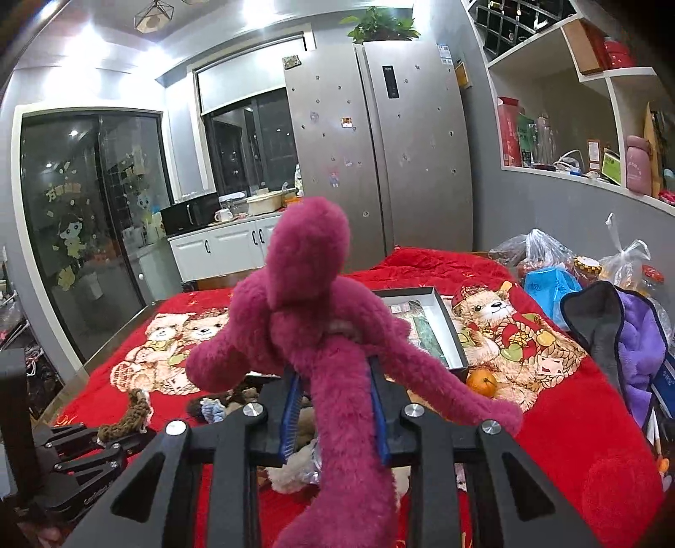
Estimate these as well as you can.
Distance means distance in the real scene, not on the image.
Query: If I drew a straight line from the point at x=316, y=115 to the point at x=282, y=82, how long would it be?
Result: 1044 millimeters
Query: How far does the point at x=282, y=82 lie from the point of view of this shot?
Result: 1585 millimeters
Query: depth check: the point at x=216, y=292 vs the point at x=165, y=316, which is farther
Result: the point at x=216, y=292
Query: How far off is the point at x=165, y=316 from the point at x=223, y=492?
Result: 655 millimeters
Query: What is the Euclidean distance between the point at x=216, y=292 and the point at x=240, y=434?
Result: 655 millimeters
